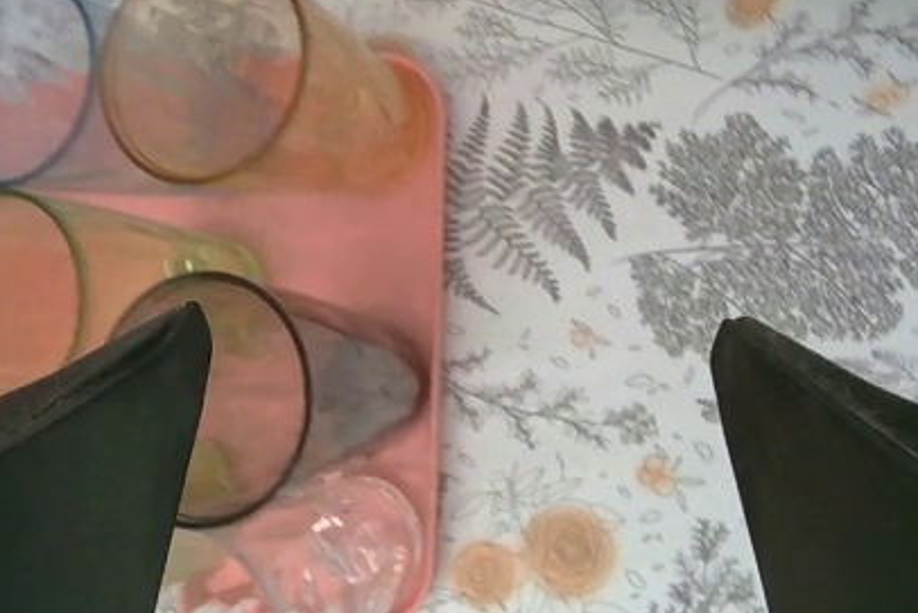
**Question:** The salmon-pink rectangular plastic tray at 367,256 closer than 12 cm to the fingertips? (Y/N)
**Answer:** N

